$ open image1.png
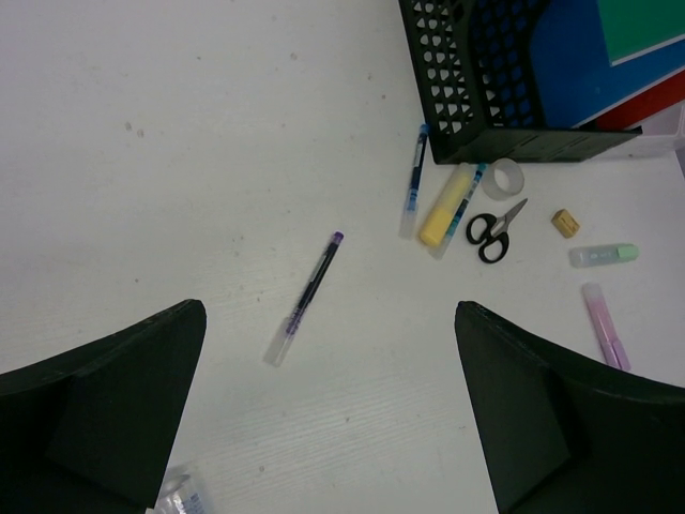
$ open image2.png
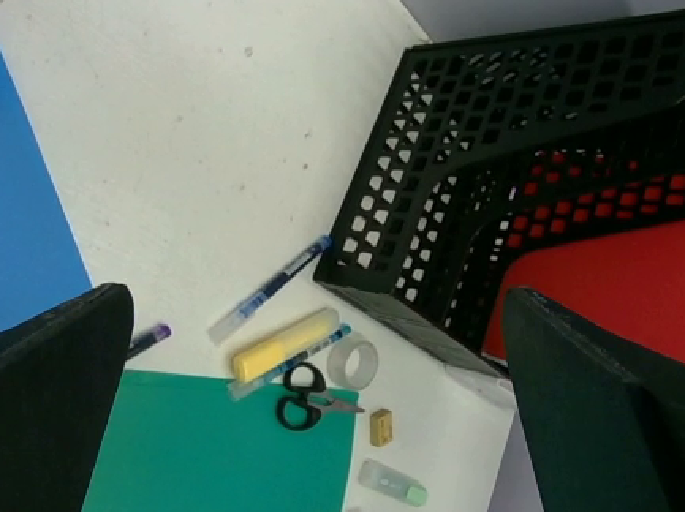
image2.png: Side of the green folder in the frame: left.
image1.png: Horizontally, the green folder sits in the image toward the right.
